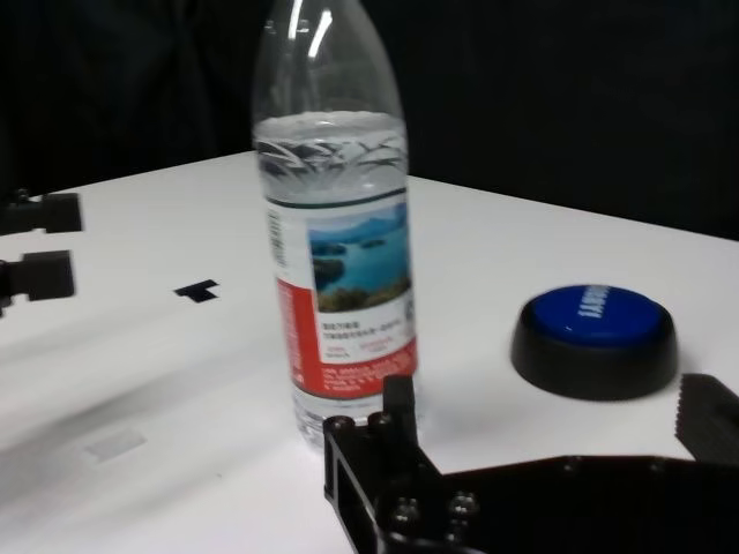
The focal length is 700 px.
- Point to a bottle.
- (341, 266)
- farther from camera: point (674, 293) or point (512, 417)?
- Point (674, 293), it's more distant.
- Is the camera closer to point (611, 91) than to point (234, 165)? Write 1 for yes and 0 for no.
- 1
